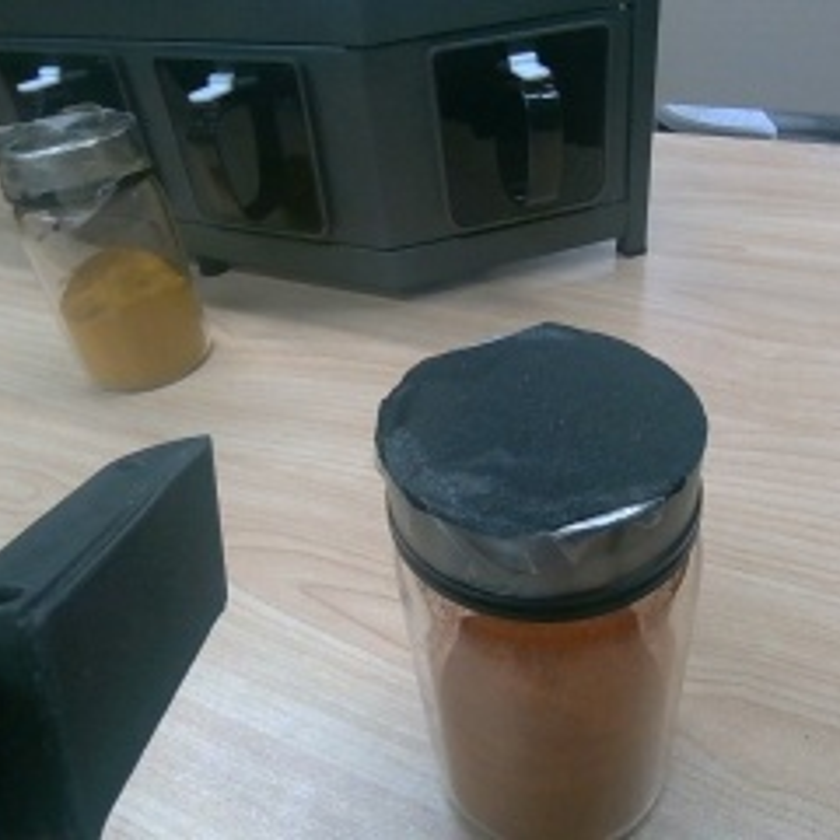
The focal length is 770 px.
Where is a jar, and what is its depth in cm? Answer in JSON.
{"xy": [71, 162], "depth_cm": 27.0}
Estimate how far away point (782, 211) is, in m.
0.439
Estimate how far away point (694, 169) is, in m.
0.505
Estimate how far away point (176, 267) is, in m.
0.315
